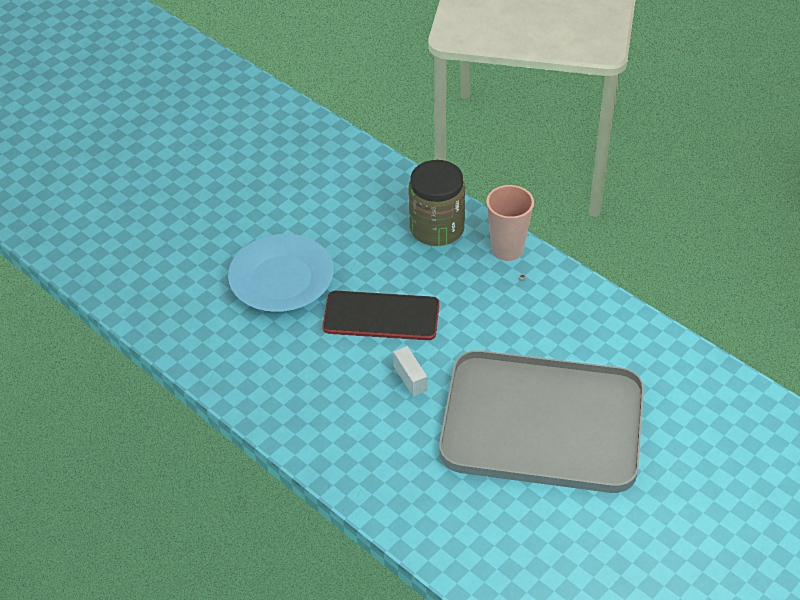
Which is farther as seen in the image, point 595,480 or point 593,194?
point 593,194

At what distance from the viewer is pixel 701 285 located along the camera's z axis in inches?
119.90

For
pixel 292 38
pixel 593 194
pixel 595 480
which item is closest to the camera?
pixel 595 480

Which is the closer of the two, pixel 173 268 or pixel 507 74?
pixel 173 268

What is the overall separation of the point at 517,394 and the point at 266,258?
1.392 feet

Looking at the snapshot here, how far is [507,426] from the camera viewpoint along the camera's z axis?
1.69 m

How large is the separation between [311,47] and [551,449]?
2226 mm

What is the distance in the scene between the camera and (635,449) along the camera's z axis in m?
1.66

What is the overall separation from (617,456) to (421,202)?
45.2 cm

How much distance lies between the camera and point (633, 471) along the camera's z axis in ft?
5.38

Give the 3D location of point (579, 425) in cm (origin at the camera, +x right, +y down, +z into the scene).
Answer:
(22.9, 16.0, 168.9)

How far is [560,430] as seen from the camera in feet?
5.53

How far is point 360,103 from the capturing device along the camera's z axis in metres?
3.50

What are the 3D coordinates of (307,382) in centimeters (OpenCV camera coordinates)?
(-12.2, 10.9, 174.9)

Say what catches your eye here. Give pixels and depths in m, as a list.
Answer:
- cup [509,220]: 1.811 m
- jar [436,203]: 1.841 m

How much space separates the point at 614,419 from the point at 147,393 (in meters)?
1.44

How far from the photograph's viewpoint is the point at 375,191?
1.99 metres

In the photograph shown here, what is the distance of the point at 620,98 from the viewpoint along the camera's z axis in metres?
3.49
